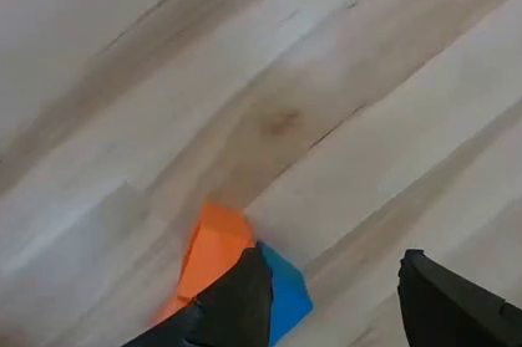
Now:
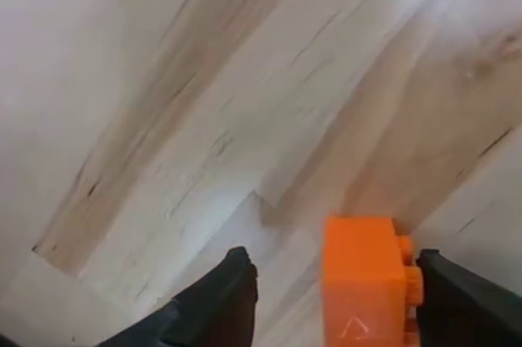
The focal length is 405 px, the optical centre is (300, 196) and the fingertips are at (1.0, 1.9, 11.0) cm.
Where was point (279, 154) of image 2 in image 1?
[148, 159]
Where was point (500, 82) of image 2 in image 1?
[285, 138]
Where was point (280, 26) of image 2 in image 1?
[160, 83]
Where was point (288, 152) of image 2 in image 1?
[154, 159]
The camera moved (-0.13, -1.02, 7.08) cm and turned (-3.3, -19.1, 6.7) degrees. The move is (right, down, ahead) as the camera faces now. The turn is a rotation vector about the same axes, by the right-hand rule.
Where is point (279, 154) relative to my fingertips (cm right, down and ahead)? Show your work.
Same point in image 1: (148, 159)
Lens distortion: small
Without the rotation = (148, 159) rotated by (3.3, 19.1, -6.7) degrees = (285, 148)
Shift in x = 285 - 279 = 6 px, too small to triangulate
Estimated depth ~ 11.4 cm
Right of the camera = (x - centre x) * depth / focal length = (279 - 300) * 11.4 / 405 = -0.6 cm
Down from the camera = (y - centre y) * depth / focal length = (154 - 196) * 11.4 / 405 = -1.2 cm
From the fingertips = (right, down, depth) - fingertips = (-0.6, -1.2, 11.4) - (1.0, 1.9, 11.0) = (-1.6, -3.1, 0.4) cm
Would the fingertips close on that exact spot? no
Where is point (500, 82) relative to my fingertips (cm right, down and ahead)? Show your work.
Same point in image 1: (285, 138)
Lens distortion: small
Without the rotation = (285, 138) rotated by (3.3, 19.1, -6.7) degrees = (415, 105)
Shift in x = 415 - 500 = -85 px
Pixels from centre = 415 - 300 = 115 px
Depth = (focal length * move right - pixels from centre * move ahead) / shift = (405 * (-0.13) - 115 * 7.08) / (-85) = (-52.65 - 814.2) / (-85) = -866.85 / (-85) = 10.2 cm
Right of the camera = (x - centre x) * depth / focal length = (500 - 300) * 10.2 / 405 = 5.0 cm
Down from the camera = (y - centre y) * depth / focal length = (82 - 196) * 10.2 / 405 = -2.9 cm
From the fingertips = (right, down, depth) - fingertips = (5.0, -2.9, 10.2) - (1.0, 1.9, 11.0) = (4.0, -4.8, -0.8) cm
Would the fingertips close on that exact spot? no
